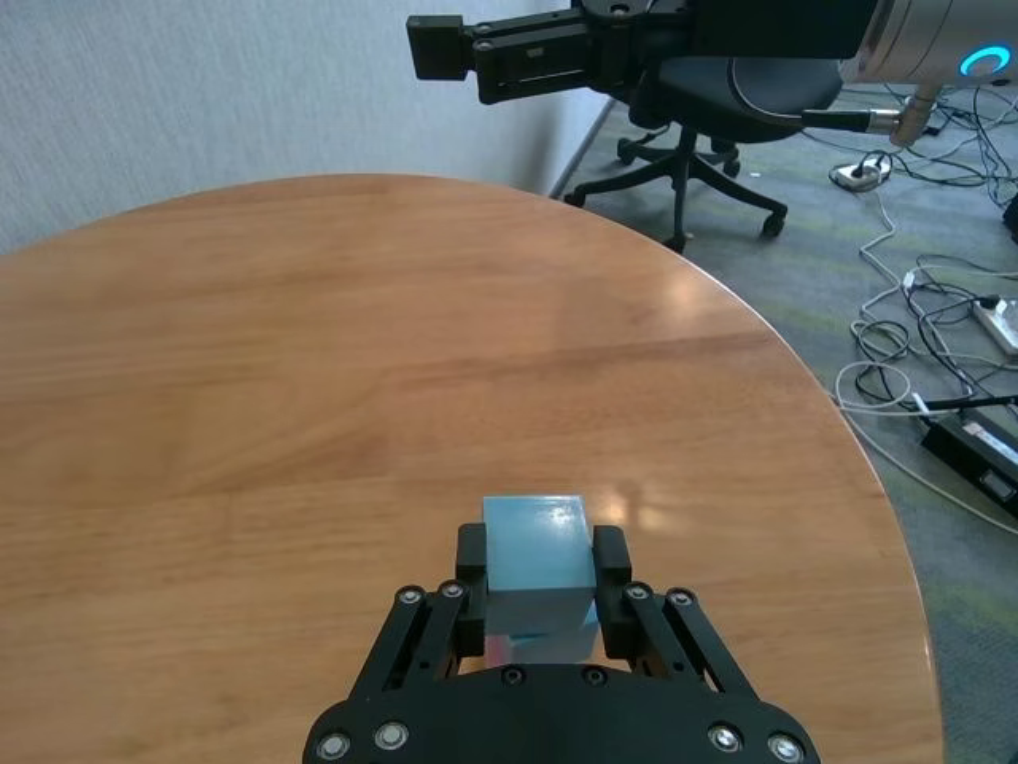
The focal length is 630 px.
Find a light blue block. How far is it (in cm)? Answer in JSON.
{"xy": [538, 540], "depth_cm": 17.8}
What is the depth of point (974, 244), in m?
1.79
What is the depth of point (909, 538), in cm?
112.3
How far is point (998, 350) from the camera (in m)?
1.47
